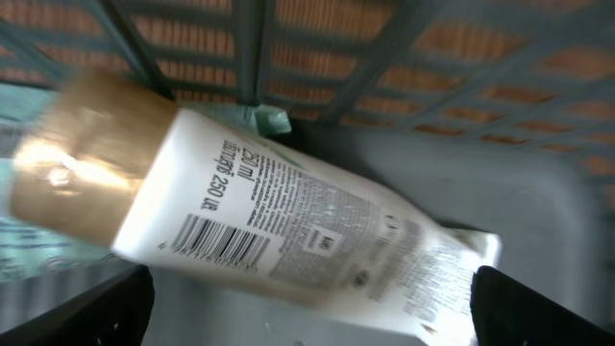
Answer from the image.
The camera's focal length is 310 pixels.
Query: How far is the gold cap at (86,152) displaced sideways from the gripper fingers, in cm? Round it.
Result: 5 cm to the left, approximately.
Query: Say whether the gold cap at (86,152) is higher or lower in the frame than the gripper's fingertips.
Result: In the frame, the gold cap at (86,152) appears higher than the gripper's fingertips.
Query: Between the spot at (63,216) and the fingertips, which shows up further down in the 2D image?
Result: In the 2D image, the fingertips appear further down.
